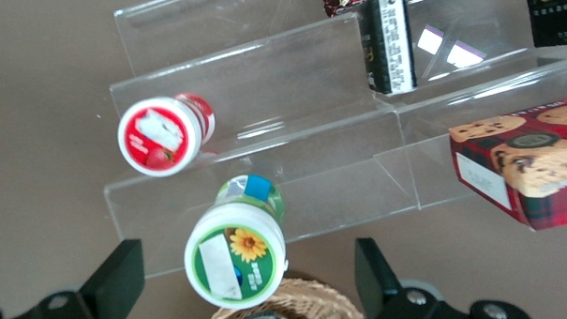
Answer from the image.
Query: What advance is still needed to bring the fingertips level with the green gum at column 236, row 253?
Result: about 3.2 centimetres
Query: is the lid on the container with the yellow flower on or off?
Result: on, closed
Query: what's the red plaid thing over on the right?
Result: It's a box with cookies pictured on it, probably a cookie package.
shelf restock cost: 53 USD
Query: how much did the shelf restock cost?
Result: 53 USD
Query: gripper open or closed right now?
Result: The gripper is open, with its two black fingers well apart.
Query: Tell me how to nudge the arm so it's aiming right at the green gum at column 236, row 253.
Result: 1.0 centimetres to the left, then 2.3 centimetres down
